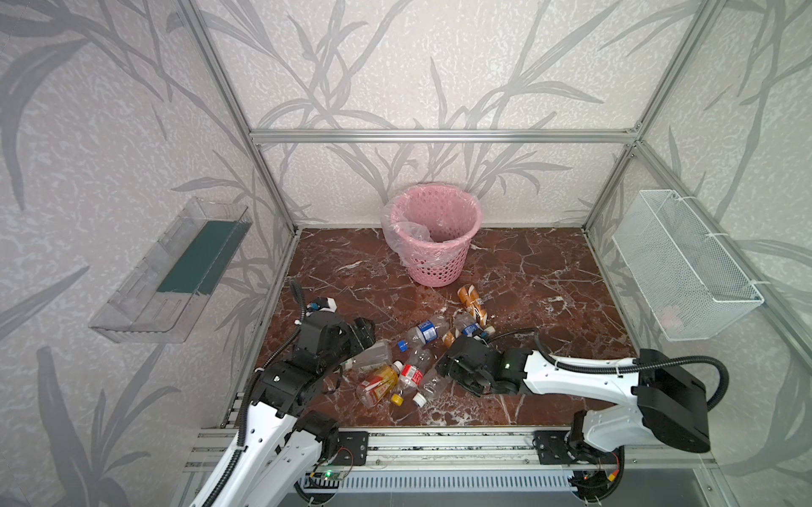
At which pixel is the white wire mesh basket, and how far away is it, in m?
(677, 284), 0.817 m
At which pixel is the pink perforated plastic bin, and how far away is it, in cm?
(433, 226), 111.0 cm
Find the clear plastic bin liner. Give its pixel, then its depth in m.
(422, 222), 1.087 m
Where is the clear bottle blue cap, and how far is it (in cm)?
(428, 331), 89.4 cm
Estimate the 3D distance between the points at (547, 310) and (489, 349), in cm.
44.7
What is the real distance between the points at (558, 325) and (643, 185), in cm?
52.1
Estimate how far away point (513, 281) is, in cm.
107.7
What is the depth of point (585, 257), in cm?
115.0
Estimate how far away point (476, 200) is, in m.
0.951
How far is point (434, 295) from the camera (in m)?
1.039
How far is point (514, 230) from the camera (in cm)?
124.5
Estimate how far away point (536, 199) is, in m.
1.205
